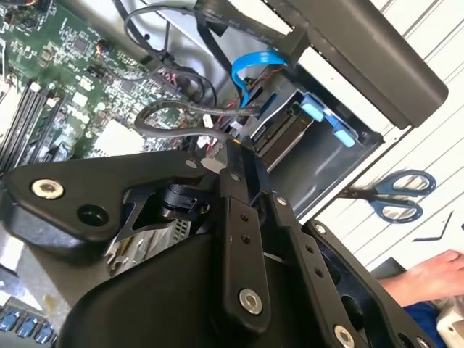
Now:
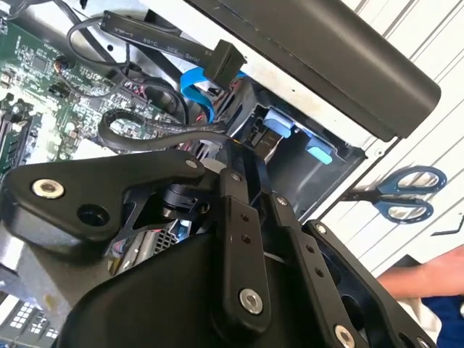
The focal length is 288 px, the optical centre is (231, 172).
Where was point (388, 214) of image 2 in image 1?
[382, 213]
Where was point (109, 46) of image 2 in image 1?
[146, 35]
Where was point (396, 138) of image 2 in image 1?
[410, 126]
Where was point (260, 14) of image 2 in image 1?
[316, 13]
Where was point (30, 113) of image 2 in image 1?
[63, 91]
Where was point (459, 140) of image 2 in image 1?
[449, 148]
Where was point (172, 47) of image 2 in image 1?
[252, 29]
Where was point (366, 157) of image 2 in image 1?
[383, 142]
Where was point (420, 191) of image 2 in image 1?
[412, 193]
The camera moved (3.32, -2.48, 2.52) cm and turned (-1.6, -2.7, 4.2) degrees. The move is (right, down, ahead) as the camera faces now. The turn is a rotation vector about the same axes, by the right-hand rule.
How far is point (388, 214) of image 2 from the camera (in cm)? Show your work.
Same point in image 1: (382, 213)
Lens distortion: small
Corrected for the turn = (382, 213) rotated by (1.6, 2.7, -4.2) degrees = (402, 194)
Parallax in y = 194 - 214 = -20 px
Pixels from centre = 194 - 172 = 22 px
Depth = (focal length · move down - pixels from centre · move ahead) / parallax = (288 · (-2.48) - 22 · 2.52) / (-20) = (-714.24 - 55.44) / (-20) = -769.68 / (-20) = 38.5 cm
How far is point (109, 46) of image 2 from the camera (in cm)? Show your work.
Same point in image 1: (146, 35)
Lens distortion: small
Corrected for the turn = (146, 35) rotated by (1.6, 2.7, -4.2) degrees = (149, 33)
Parallax in x = 149 - 109 = 40 px
Pixels from centre = 149 - 231 = -82 px
Depth = (focal length · move right - pixels from centre · move ahead) / parallax = (288 · 3.32 - (-82) · 2.52) / 40 = (956.16 - (-206.64)) / 40 = 1162.8 / 40 = 29.1 cm
